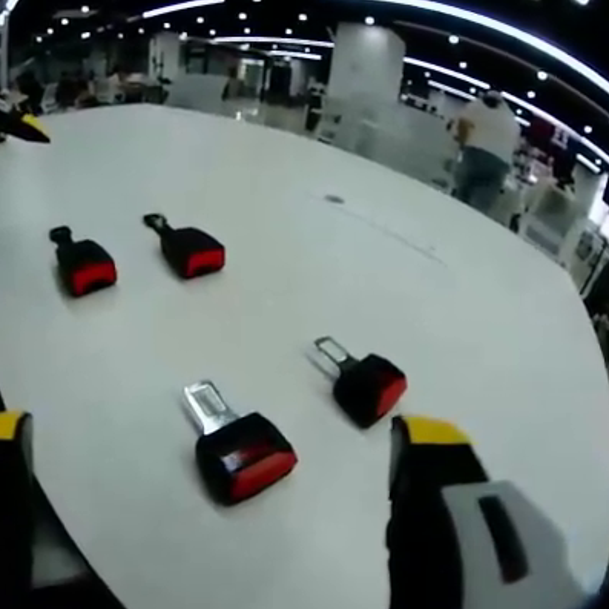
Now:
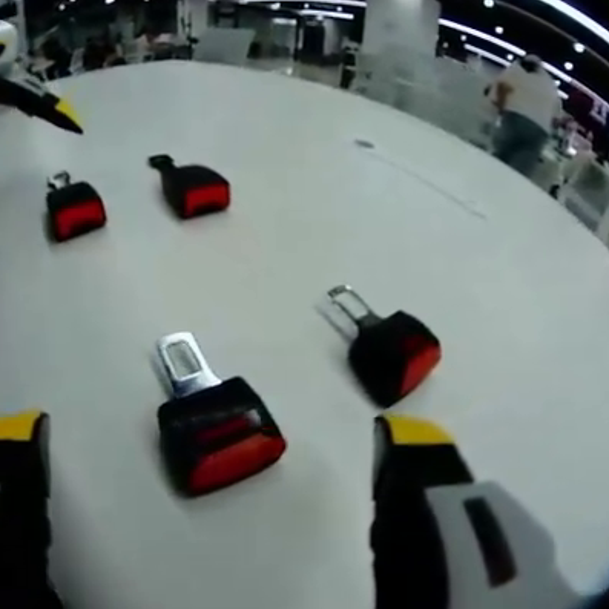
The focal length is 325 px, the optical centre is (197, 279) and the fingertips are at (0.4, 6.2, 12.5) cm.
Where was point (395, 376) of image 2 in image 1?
[371, 404]
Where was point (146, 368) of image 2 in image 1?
[174, 410]
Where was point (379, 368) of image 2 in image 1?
[358, 399]
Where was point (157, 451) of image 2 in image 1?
[196, 474]
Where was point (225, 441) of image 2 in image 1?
[252, 459]
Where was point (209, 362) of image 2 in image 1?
[228, 404]
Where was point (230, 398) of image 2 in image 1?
[252, 428]
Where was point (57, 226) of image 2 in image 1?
[73, 283]
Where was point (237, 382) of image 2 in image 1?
[254, 416]
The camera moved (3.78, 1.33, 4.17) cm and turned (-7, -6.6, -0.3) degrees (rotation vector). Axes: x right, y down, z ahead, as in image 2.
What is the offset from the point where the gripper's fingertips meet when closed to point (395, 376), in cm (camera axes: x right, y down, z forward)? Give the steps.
Match in image 1: (371, 404)
Lens distortion: too large to triangulate
Depth ~ 14.4 cm
Right of the camera ~ 10.5 cm
Down from the camera ~ 5.2 cm
From the fingertips = (right, down, depth) - fingertips = (10.5, 5.2, 14.4) - (0.4, 6.2, 12.5) = (10.1, -1.0, 1.9) cm
Between the fingers? no
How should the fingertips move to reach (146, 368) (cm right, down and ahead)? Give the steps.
Match in image 1: (174, 410)
Lens distortion: small
With the camera's turn undone = (174, 410) rotated by (7, 6.6, 0.3) degrees = (211, 366)
Shift in x = 211 - 146 = 65 px
Pixels from centre = 211 - 197 = 14 px
Depth = (focal length * move right - pixels from centre * move ahead) / shift = (325 * 3.78 - 14 * 4.17) / 65 = (1228.5 - 58.38) / 65 = 1170.12 / 65 = 18.0 cm
Right of the camera ~ -2.9 cm
Down from the camera ~ 5.2 cm
From the fingertips = (right, down, depth) - fingertips = (-2.9, 5.2, 18.0) - (0.4, 6.2, 12.5) = (-3.3, -1.0, 5.5) cm
Between the fingers? no
